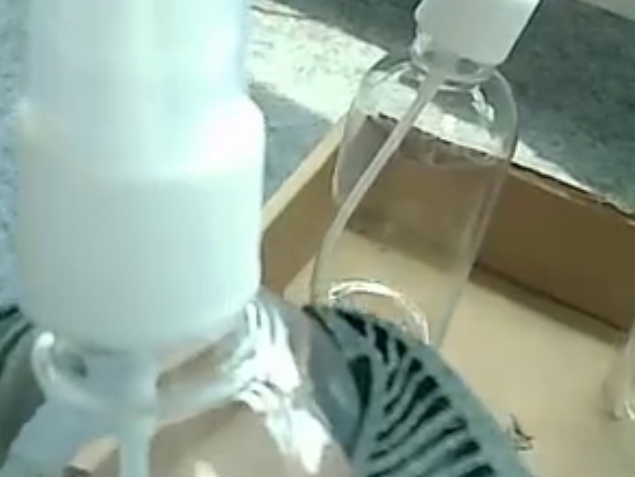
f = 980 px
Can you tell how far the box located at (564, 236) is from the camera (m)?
0.309 m
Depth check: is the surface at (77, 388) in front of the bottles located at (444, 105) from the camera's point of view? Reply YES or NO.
YES
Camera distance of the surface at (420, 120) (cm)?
23.8 cm
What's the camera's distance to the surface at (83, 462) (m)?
0.100 m
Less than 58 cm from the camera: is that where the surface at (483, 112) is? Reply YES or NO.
YES
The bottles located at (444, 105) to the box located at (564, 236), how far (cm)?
9.2 cm
